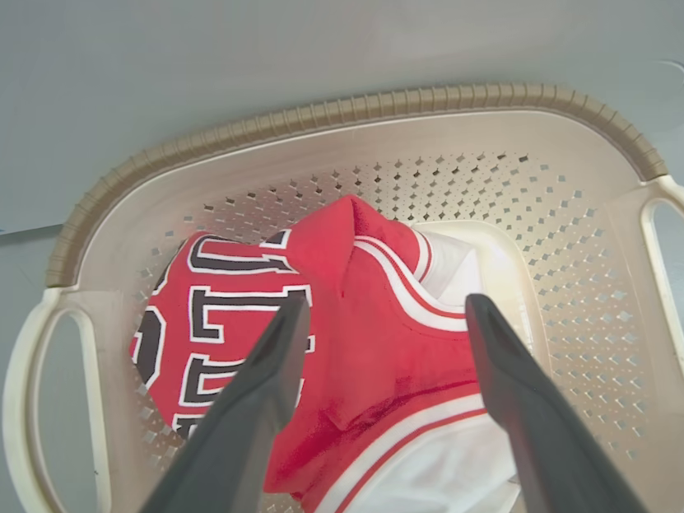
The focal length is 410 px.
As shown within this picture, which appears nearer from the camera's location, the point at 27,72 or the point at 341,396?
the point at 27,72

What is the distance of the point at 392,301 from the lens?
191 mm

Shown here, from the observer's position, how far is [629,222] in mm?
174

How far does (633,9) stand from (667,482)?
0.659 ft

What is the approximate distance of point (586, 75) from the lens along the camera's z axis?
7.68 inches

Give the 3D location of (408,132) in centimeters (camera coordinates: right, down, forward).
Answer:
(3.3, -6.1, 19.5)

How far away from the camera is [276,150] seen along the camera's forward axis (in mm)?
192

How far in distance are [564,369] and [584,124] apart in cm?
15.2

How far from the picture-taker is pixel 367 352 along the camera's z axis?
0.19 m

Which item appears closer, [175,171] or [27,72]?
[27,72]

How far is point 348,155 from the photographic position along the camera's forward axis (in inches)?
8.09

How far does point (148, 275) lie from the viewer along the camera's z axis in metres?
0.20

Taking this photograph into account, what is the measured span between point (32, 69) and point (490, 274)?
0.27 metres

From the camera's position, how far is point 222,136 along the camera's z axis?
0.18 metres

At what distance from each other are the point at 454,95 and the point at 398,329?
11.5 cm

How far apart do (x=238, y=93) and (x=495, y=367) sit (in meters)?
0.15

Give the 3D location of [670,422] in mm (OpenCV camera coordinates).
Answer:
(147, 75, 167)

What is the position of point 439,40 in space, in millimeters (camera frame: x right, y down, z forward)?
(38, -85, 151)

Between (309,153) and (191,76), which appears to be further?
(309,153)

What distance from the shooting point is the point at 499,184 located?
23.6 centimetres

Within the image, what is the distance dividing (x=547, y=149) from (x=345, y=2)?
12.6 centimetres
